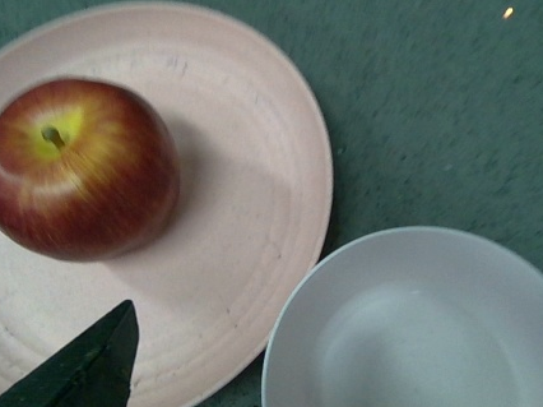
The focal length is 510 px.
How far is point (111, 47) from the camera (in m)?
0.297
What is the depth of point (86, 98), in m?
0.201
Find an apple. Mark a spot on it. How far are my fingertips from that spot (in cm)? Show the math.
Where the fingertips would meet: pixel (334, 314), depth: about 10.0 cm
Apple: pixel (80, 175), depth: about 19.2 cm
Ahead = object depth - fingertip depth = 19.2 - 10.0 = 9.2 cm
Right of the fingertips: about -8.9 cm
Down from the fingertips: about -3.2 cm
Distance = sqrt(ahead^2 + right^2 + down^2) = sqrt(9.2^2 + (-8.9)^2 + (-3.2)^2) = 13.2 cm
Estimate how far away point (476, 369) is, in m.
0.217
